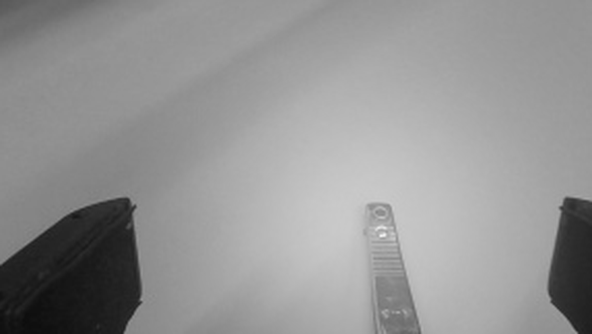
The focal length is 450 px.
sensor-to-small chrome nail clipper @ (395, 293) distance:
0.134 m.
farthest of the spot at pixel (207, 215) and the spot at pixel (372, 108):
The spot at pixel (372, 108).
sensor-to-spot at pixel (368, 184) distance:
0.168 m.
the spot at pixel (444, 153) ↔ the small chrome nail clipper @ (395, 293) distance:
0.069 m.
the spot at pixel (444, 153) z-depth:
0.179 m.
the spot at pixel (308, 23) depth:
0.220 m.
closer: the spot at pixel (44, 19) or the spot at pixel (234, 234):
The spot at pixel (234, 234).
